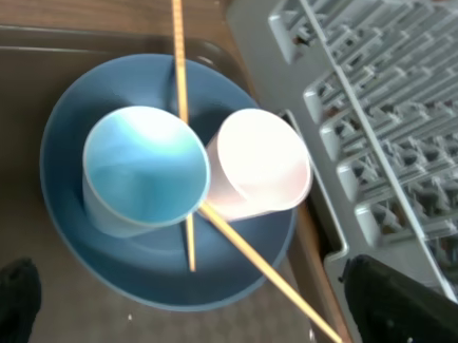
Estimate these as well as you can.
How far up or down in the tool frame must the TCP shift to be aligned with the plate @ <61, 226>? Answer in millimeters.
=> Down 63 mm
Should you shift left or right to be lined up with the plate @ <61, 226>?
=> Left
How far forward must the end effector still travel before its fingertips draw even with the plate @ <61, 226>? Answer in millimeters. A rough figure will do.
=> 101 mm
